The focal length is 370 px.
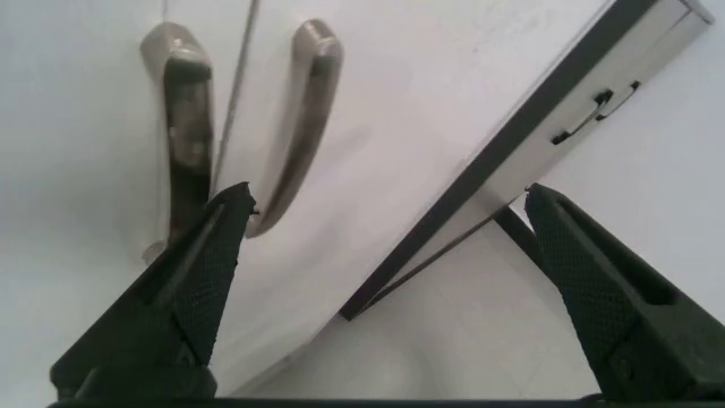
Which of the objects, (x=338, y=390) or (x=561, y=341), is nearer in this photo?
(x=338, y=390)

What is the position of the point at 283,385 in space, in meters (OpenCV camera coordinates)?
(-0.147, 0.344, 0.717)

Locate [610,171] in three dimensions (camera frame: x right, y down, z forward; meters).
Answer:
(0.633, -0.094, 0.922)

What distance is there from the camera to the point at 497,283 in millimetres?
1046

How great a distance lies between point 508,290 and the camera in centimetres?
104.3

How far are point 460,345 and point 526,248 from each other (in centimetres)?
42.3

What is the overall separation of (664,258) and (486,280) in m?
0.430

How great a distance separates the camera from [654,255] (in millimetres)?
920

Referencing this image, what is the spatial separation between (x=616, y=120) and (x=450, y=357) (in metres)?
0.694

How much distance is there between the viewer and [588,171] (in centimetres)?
95.3

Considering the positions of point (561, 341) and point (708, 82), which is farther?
point (561, 341)

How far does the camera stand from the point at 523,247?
1.148m

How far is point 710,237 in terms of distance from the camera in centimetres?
83.5

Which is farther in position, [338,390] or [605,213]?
[605,213]

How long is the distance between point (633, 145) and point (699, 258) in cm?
30.7

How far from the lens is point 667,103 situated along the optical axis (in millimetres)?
807

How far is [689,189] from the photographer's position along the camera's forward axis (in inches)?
32.73

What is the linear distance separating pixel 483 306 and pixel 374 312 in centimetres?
31.1

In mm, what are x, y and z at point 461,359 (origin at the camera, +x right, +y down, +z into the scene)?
(242, 357, 870)

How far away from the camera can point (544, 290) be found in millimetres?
1080

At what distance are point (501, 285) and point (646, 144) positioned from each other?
0.495 m
